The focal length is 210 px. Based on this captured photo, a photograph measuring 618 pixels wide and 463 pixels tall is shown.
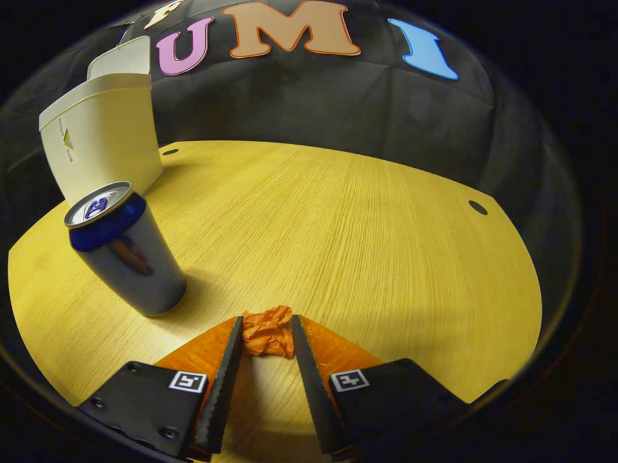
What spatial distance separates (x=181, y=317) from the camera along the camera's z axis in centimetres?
13.7

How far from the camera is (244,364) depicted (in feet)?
0.379

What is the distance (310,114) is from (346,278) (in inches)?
20.79

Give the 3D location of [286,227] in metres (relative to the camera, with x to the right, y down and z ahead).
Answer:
(-0.025, -0.006, 0.247)

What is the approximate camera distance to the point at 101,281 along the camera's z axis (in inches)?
5.64

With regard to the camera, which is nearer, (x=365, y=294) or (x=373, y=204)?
(x=365, y=294)

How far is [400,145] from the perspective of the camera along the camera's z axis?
505mm

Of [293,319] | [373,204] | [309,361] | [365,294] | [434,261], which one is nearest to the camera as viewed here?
[309,361]

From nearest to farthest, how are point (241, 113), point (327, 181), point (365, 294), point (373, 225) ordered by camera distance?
1. point (365, 294)
2. point (373, 225)
3. point (327, 181)
4. point (241, 113)

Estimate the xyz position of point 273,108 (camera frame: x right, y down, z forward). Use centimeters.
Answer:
(-8.0, -40.9, 52.0)

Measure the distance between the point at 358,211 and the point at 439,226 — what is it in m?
0.137

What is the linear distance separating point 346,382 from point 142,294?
0.481 feet

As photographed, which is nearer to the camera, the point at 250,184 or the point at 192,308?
the point at 192,308

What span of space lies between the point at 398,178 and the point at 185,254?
43.5cm

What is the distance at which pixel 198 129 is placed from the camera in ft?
1.995

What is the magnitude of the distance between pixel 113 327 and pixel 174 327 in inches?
2.75

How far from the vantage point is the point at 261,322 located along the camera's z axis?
0.132 metres

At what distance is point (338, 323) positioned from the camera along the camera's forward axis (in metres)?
0.154

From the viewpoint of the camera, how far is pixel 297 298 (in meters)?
0.169

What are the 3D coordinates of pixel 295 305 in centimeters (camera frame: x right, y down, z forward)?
(-0.9, 6.8, 16.4)

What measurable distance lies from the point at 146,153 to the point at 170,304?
341 millimetres

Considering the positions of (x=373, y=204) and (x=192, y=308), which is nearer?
(x=192, y=308)

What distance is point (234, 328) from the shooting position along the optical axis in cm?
11.3
